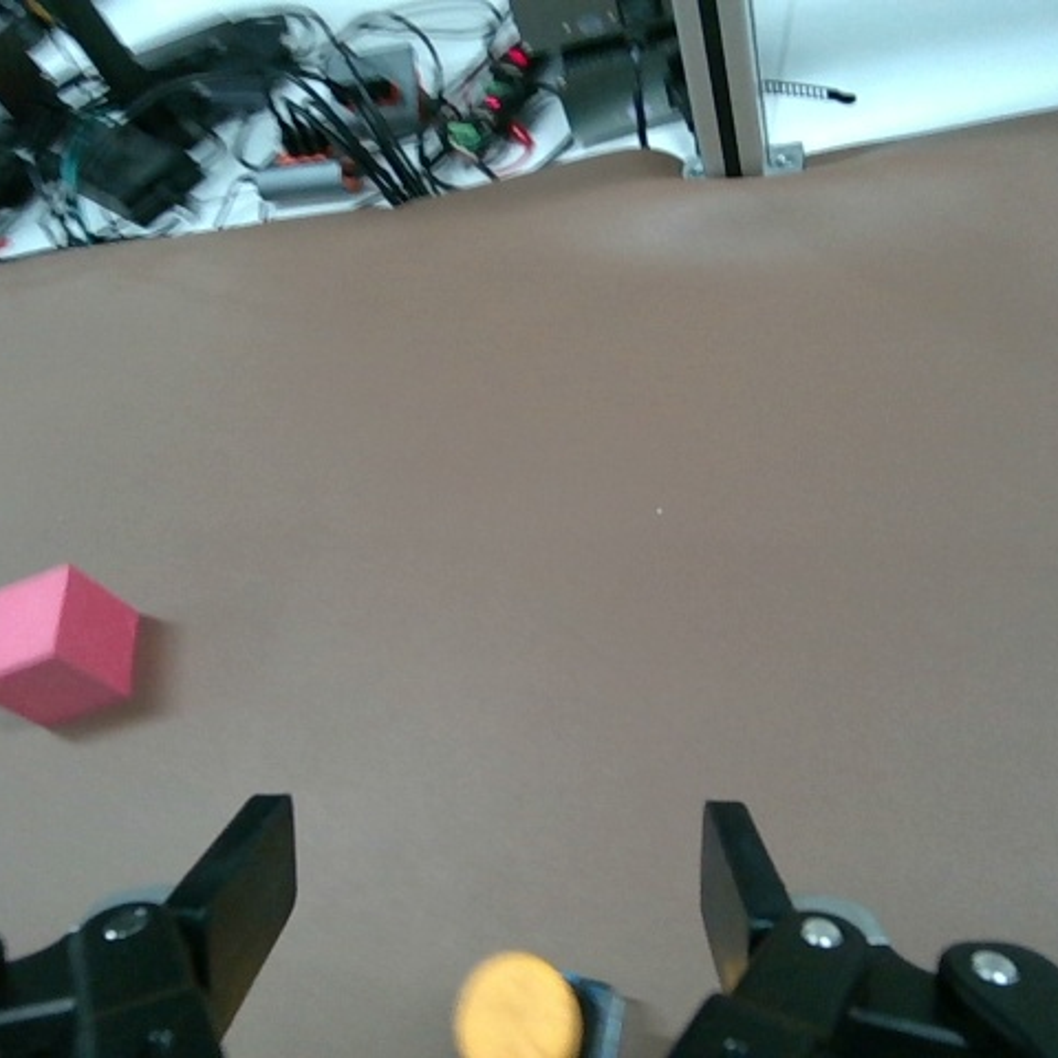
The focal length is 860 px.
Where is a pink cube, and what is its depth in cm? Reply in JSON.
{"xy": [51, 638], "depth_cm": 44.3}
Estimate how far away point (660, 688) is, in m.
0.390
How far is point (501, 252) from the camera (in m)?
0.602
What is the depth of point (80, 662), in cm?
45.6
